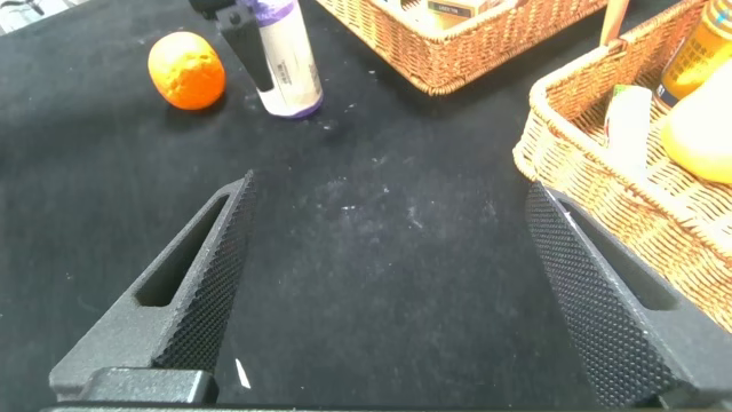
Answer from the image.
Width across the dimpled orange, please. Around 7.0 cm.
Find the distance between the dimpled orange and the camera. Around 36.6 cm.
